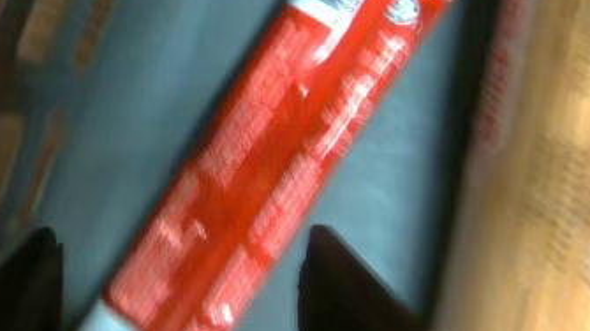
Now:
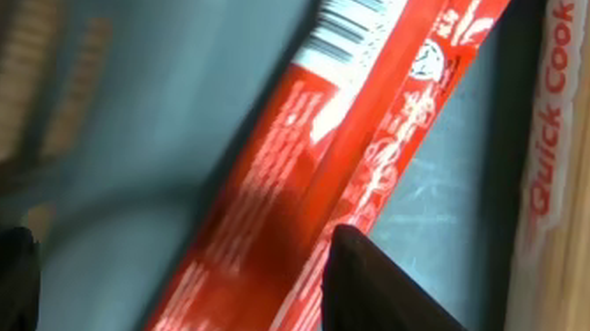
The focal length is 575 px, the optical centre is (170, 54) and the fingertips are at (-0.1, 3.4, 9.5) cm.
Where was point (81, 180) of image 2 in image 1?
[93, 103]
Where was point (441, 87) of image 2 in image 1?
[416, 33]
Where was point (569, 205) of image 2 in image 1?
[512, 131]
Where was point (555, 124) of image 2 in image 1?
[506, 63]
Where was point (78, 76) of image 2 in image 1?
[96, 11]
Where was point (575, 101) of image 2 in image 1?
[524, 44]
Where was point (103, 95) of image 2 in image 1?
[114, 32]
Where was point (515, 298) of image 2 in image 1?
[461, 212]
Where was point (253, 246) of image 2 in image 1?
[243, 163]
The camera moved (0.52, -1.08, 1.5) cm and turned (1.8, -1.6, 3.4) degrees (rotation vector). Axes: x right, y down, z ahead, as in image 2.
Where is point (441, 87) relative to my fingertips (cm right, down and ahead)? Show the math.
In image 1: (416, 33)
Lens distortion: small
Without the rotation = (416, 33) rotated by (-1.8, 1.6, -3.4) degrees = (434, 36)
Disparity in y = 36 - 87 = -51 px
Pixels from centre = 36 - 54 = -18 px
Depth = (focal length * move down - pixels from centre * move ahead) / disparity = (575 * (-1.08) - (-18) * 1.5) / (-51) = (-621 - (-27)) / (-51) = -594 / (-51) = 11.6 cm
Right of the camera = (x - centre x) * depth / focal length = (441 - 170) * 11.6 / 575 = 5.5 cm
Down from the camera = (y - centre y) * depth / focal length = (87 - 54) * 11.6 / 575 = 0.7 cm
Offset = (right, down, depth) - fingertips = (5.5, 0.7, 11.6) - (-0.1, 3.4, 9.5) = (5.6, -2.7, 2.1) cm
Is that point where the fingertips would close? no
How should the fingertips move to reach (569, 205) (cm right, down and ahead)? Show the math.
In image 1: (512, 131)
Lens distortion: small
Without the rotation = (512, 131) rotated by (-1.8, 1.6, -3.4) degrees = (540, 130)
Disparity in y = 130 - 205 = -75 px
Pixels from centre = 130 - 54 = 76 px
Depth = (focal length * move down - pixels from centre * move ahead) / disparity = (575 * (-1.08) - 76 * 1.5) / (-75) = (-621 - 114) / (-75) = -735 / (-75) = 9.8 cm
Right of the camera = (x - centre x) * depth / focal length = (569 - 170) * 9.8 / 575 = 6.8 cm
Down from the camera = (y - centre y) * depth / focal length = (205 - 54) * 9.8 / 575 = 2.6 cm
Offset = (right, down, depth) - fingertips = (6.8, 2.6, 9.8) - (-0.1, 3.4, 9.5) = (6.9, -0.8, 0.3) cm
Is that point where the fingertips would close? no
